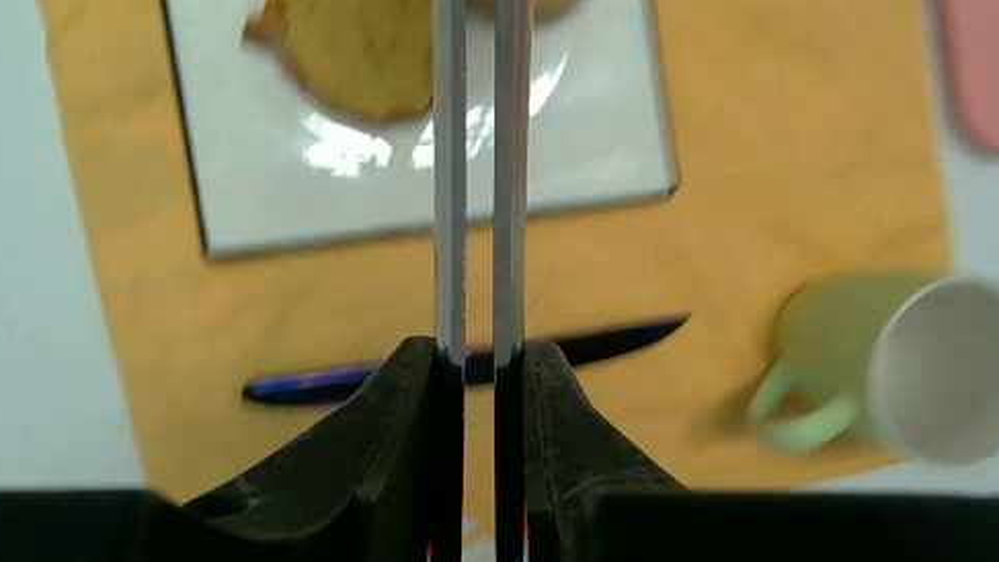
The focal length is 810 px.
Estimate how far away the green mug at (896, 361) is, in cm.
33.9
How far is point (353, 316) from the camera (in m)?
0.37
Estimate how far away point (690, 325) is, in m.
0.40
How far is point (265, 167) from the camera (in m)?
0.36
